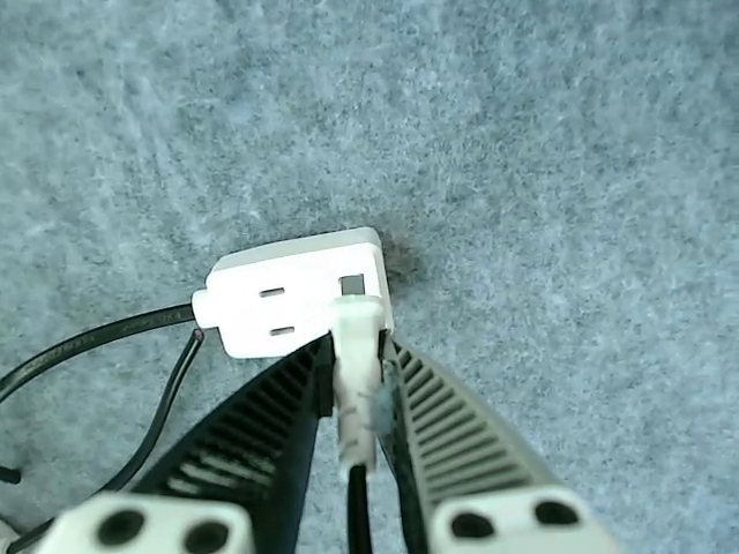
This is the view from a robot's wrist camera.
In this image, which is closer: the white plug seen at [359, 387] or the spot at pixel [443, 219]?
white plug seen at [359, 387]
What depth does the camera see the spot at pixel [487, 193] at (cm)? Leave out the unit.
16.4
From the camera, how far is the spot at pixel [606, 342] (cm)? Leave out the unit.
18.4
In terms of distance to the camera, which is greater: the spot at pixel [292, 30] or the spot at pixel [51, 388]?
spot at pixel [51, 388]
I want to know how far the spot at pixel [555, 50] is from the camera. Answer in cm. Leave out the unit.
14.6
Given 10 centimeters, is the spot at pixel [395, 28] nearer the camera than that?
Nope
